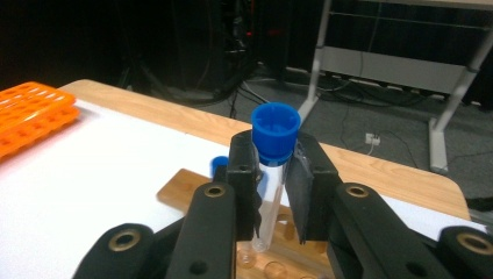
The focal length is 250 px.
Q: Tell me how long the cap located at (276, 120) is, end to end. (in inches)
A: I'd say 0.9 inches.
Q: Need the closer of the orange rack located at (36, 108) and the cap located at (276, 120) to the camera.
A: The cap, by the look of it.
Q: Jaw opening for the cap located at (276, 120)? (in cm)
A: Best guess: 1.5 centimetres.
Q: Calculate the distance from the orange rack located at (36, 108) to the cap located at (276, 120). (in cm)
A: Around 44.3 centimetres, point to point.
